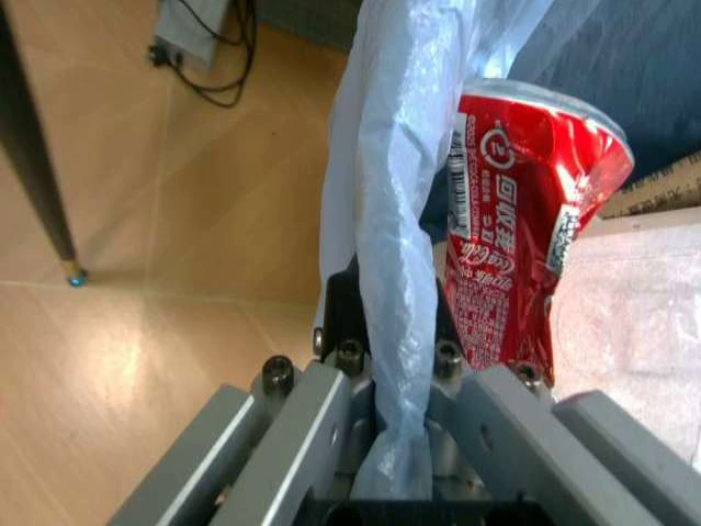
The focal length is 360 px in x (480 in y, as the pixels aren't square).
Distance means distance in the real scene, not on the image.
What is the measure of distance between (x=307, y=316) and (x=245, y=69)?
0.52m

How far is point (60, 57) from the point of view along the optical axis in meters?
0.78

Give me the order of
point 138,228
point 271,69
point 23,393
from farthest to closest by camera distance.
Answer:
1. point 271,69
2. point 138,228
3. point 23,393

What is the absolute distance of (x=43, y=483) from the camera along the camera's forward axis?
0.62 meters

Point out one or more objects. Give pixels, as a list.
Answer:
- red can [516,219]

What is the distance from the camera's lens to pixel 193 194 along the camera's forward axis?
0.83 meters

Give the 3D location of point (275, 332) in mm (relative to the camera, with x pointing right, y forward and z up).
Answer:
(-173, 828, -121)

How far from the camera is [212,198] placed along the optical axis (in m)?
0.84

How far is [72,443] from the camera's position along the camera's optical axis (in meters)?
0.65

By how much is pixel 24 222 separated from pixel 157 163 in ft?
0.85

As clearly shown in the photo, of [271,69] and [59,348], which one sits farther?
[271,69]

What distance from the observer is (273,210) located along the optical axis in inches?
35.00

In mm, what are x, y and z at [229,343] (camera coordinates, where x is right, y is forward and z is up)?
(-267, 787, -133)

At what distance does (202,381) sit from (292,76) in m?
0.65

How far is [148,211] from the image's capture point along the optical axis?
2.571 feet

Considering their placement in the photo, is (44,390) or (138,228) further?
(138,228)

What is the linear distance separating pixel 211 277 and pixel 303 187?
0.29 m

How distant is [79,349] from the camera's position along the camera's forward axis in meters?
0.68
